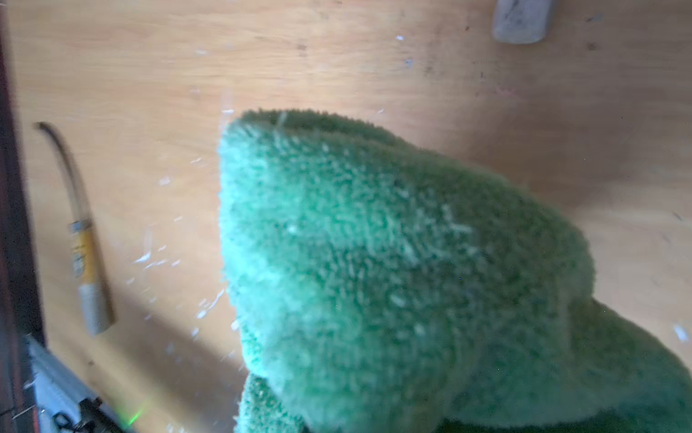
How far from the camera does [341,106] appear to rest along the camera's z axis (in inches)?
7.85

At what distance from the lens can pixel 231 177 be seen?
0.063 metres

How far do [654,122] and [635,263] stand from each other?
6.0cm

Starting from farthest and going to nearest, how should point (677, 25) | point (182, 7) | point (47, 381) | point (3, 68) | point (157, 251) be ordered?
point (47, 381) > point (3, 68) > point (157, 251) > point (182, 7) > point (677, 25)

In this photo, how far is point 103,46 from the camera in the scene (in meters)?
0.320

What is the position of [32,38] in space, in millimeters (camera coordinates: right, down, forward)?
(-419, -222, 394)

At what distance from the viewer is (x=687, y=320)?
0.138m

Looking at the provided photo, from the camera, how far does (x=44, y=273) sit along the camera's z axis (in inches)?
20.22

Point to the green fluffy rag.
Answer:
(402, 279)

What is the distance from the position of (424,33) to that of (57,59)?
461 mm

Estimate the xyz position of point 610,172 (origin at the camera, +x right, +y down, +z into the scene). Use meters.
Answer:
(0.122, -0.019, 0.140)

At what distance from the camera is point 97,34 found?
0.320 m

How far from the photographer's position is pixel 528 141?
153 millimetres

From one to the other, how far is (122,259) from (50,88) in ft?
0.779

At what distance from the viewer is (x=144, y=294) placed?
367 millimetres

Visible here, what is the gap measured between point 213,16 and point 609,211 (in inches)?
11.48

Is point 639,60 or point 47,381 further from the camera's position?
point 47,381

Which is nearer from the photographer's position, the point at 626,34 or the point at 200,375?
the point at 626,34
